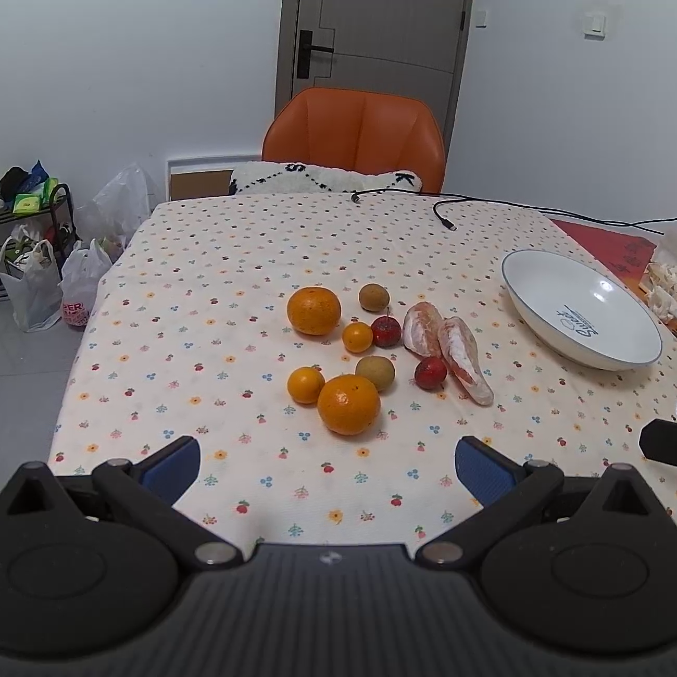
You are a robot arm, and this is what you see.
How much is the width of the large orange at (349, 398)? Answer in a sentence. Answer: The physical width of the large orange at (349, 398) comes out to 3.9 cm.
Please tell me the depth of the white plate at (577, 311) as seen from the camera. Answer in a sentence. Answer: The distance between the lens and the white plate at (577, 311) is 38.9 cm.
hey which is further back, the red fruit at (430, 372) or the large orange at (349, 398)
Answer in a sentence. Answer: Comparing how far the red fruit at (430, 372) and the large orange at (349, 398) are from the camera, the farther is the red fruit.
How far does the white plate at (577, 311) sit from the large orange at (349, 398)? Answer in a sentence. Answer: The distance from the large orange at (349, 398) to the white plate at (577, 311) is 32.9 cm.
